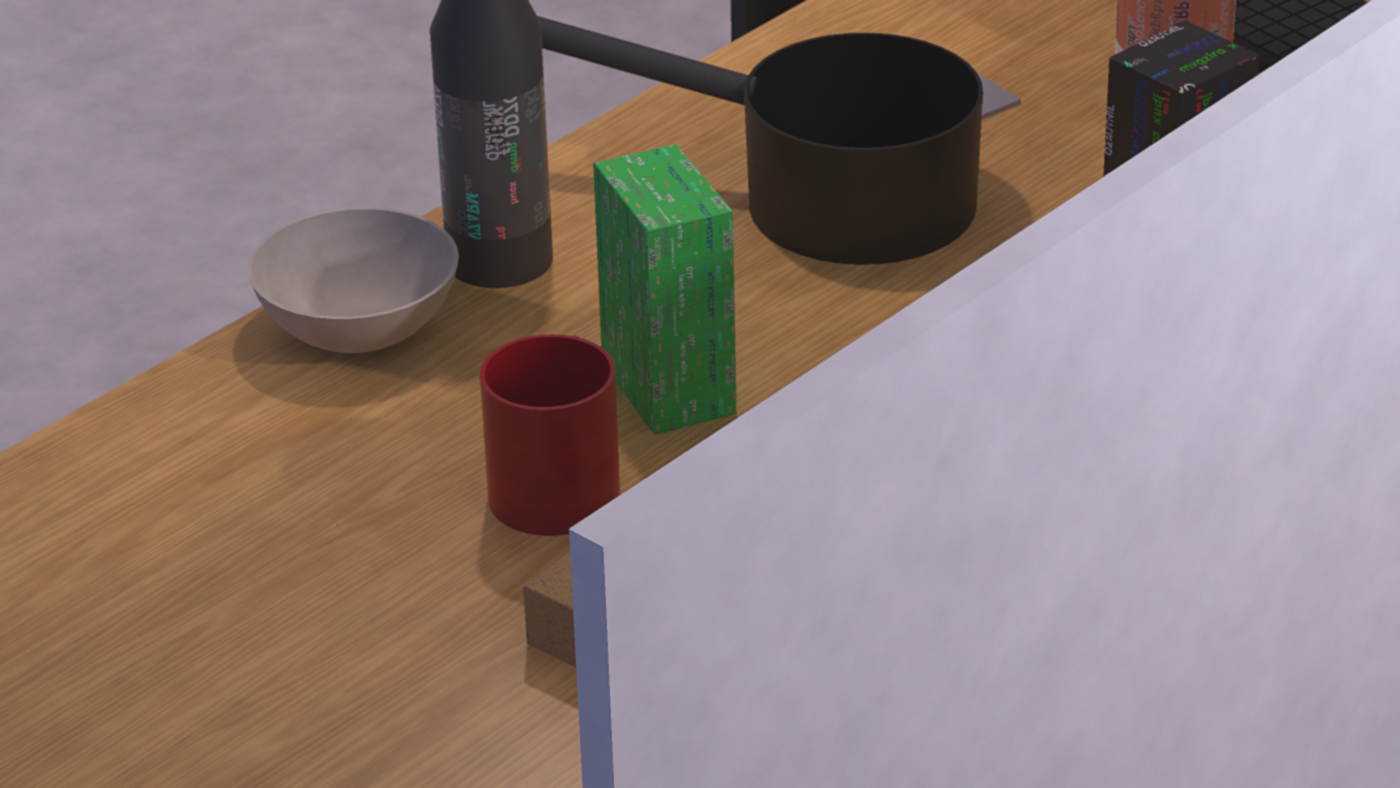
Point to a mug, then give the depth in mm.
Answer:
(549, 432), 2215 mm

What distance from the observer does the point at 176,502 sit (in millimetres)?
2299

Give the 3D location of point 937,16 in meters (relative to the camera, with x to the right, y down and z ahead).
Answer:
(0.188, -0.298, 2.821)

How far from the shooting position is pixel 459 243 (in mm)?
2493

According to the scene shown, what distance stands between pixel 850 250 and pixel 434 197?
1550 millimetres

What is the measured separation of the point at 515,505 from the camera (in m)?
2.25

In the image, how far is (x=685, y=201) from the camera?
2289 mm

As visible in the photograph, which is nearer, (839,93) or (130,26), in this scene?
(839,93)

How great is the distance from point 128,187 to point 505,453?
1895mm

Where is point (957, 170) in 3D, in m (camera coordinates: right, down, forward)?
(0.181, -0.157, 2.508)

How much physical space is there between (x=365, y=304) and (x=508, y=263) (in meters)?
0.10

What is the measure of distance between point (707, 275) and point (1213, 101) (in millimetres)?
358

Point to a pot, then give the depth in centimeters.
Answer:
[839, 111], 263.3 centimeters

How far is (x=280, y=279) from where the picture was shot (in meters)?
2.47

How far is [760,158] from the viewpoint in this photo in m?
2.52

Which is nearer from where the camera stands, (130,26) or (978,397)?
(978,397)

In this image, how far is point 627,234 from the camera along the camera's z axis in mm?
2300

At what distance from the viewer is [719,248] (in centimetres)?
229.0
